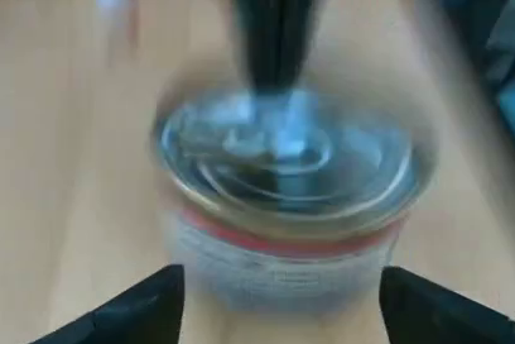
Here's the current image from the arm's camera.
Vertically, in the gripper's view, how far is the low tin at <289, 177> from the jaws' center line?
A. down 0.9 inches
B. up 0.9 inches
B
how much left or right till im lined up with the low tin at <289, 177>
right 0.2 inches
